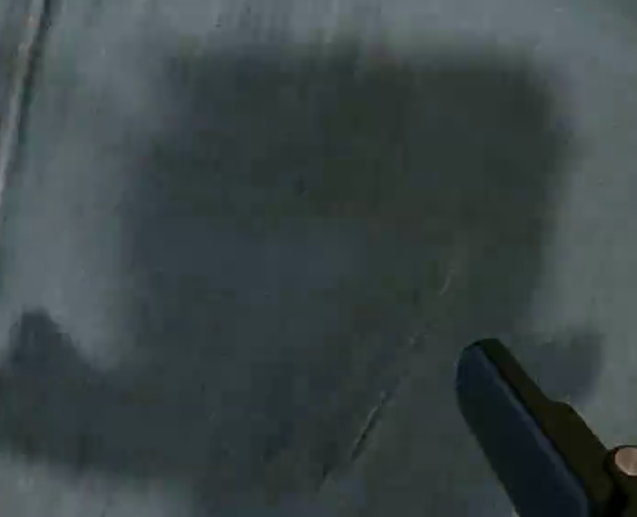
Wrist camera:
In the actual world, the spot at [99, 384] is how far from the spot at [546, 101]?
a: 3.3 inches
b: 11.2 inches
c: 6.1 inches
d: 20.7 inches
c
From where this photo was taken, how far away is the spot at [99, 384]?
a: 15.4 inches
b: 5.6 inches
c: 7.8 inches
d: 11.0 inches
b
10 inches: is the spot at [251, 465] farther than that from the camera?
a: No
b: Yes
a
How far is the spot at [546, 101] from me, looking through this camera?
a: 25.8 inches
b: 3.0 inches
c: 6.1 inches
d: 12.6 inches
c
